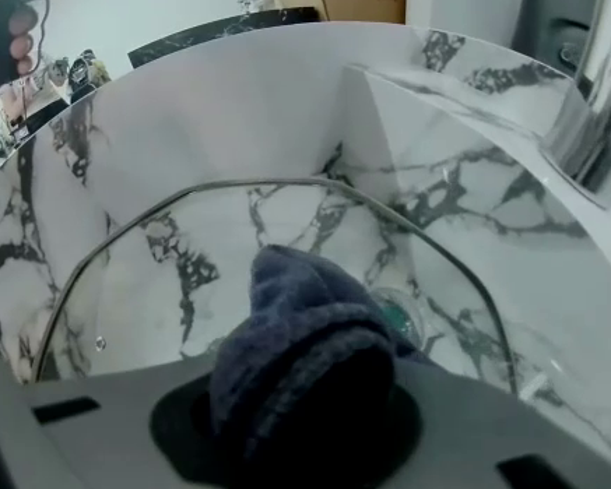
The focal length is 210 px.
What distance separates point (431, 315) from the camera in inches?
6.11

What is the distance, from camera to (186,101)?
0.499 ft

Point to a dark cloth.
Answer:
(302,336)

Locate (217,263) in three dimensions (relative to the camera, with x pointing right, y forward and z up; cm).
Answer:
(-8.6, 19.5, -1.9)

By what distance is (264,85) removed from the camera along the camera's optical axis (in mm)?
165

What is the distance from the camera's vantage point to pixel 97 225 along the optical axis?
0.605 feet

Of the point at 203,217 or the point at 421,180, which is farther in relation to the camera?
the point at 203,217

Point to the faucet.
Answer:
(610,34)

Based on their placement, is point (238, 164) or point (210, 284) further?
point (238, 164)

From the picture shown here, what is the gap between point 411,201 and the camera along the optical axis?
0.151 m

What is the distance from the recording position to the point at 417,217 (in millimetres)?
150

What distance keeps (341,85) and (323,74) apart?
2.3 cm

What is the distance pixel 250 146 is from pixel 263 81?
6.9 cm

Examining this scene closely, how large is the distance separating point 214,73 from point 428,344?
0.934ft

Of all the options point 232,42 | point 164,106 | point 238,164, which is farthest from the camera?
point 238,164

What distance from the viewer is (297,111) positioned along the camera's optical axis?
0.194m

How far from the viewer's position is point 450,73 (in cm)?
13.6

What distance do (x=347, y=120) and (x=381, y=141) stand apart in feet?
0.218

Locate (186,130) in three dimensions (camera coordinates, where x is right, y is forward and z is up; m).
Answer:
(-0.117, 0.174, 0.113)
